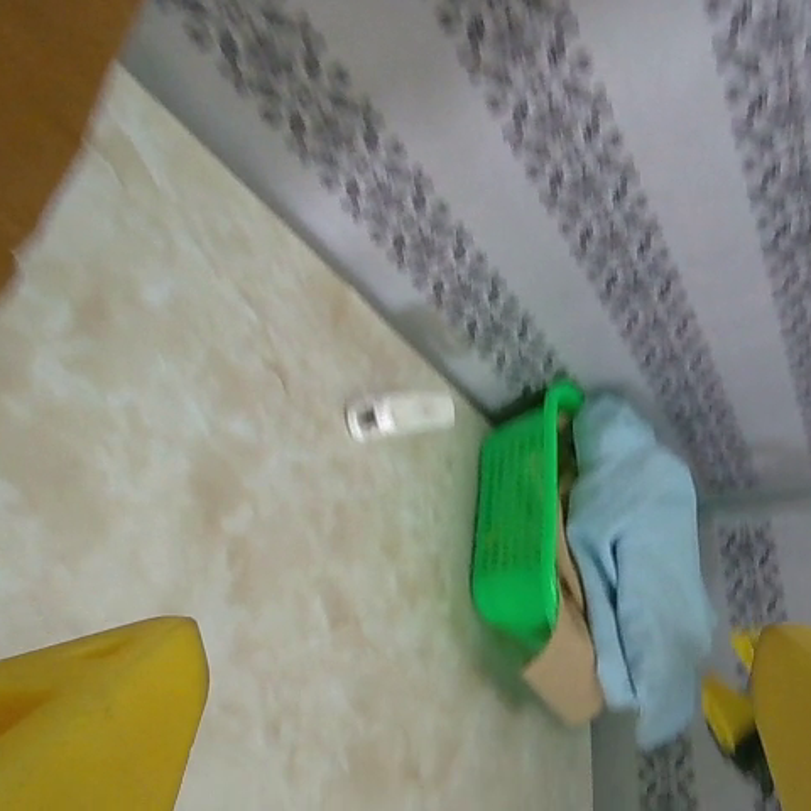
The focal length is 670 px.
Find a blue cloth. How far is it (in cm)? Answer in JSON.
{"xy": [632, 533], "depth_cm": 61.9}
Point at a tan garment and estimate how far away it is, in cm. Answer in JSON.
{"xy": [24, 59], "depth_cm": 25.3}
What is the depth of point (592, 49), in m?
0.382
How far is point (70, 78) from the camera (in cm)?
27.1
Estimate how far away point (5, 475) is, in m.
0.282
